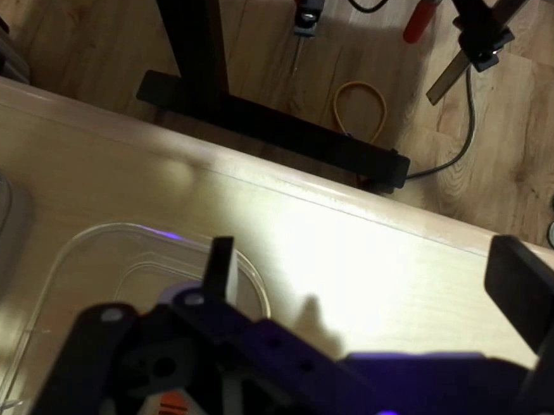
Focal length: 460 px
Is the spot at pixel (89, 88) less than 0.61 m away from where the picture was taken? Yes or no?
no
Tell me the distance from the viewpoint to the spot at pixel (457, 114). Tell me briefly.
Measured from the camera, the spot at pixel (457, 114) is 121.6 cm away.
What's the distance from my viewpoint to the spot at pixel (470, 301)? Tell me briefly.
From the lens, the spot at pixel (470, 301) is about 35.7 cm away.
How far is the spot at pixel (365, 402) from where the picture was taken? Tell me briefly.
The camera is separated from the spot at pixel (365, 402) by 7.4 cm.
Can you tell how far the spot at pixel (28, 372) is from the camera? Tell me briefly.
The camera is separated from the spot at pixel (28, 372) by 33.2 cm.
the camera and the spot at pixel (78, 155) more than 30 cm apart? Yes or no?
yes
